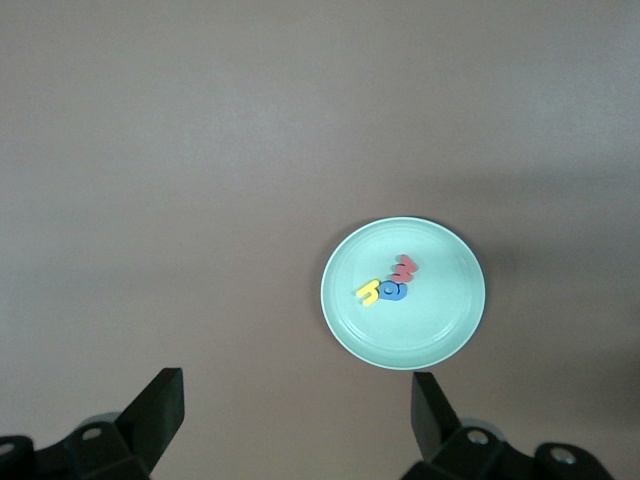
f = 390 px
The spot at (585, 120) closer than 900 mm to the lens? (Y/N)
Y
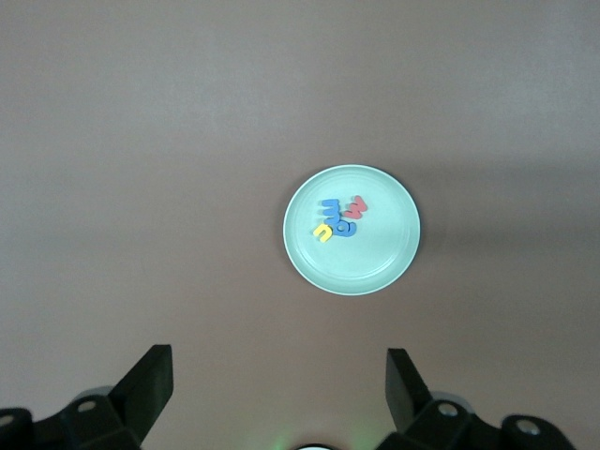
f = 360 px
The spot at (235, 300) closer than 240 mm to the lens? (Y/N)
N
